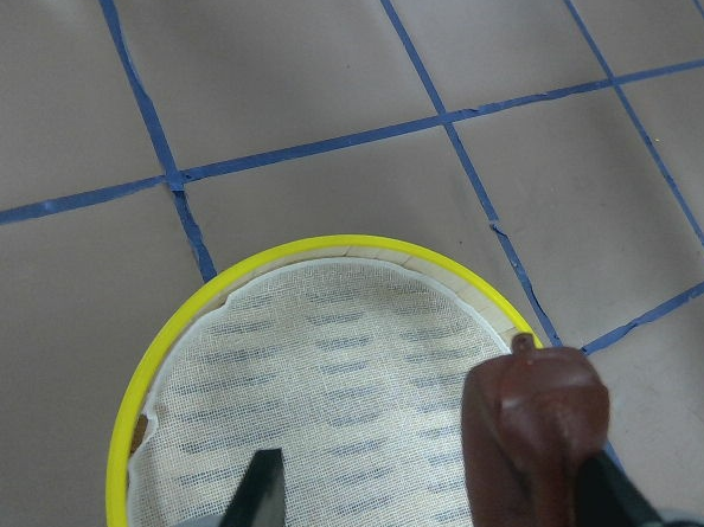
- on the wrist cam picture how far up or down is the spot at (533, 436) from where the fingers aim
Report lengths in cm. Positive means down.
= -1.5
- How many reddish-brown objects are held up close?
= Just one
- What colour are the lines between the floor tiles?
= They are blue.
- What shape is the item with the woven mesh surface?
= It is round.
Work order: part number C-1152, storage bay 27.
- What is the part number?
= The part number is C-1152.
